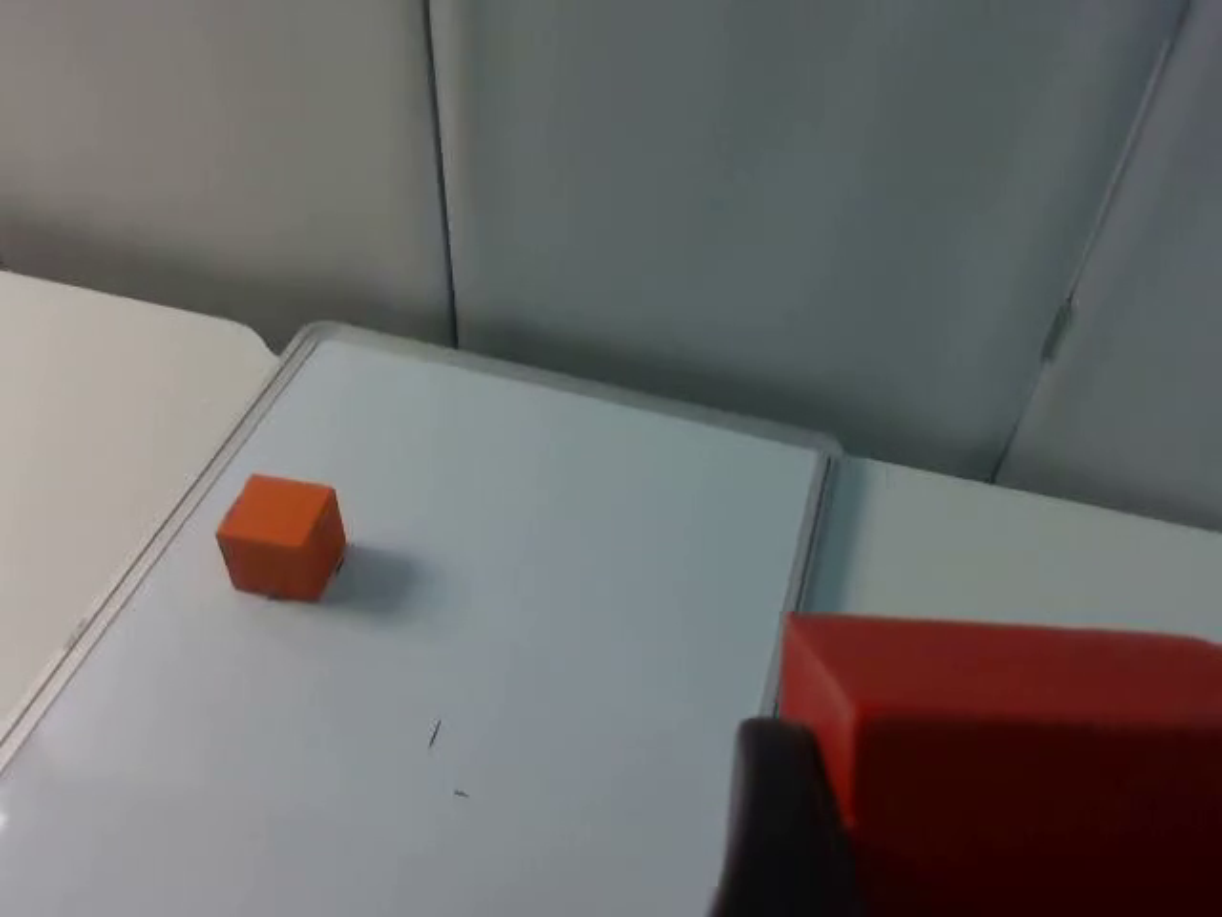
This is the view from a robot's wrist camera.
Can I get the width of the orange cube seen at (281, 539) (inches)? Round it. Something like 3 inches.
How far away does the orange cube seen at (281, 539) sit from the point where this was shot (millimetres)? I'd estimate 641 millimetres.
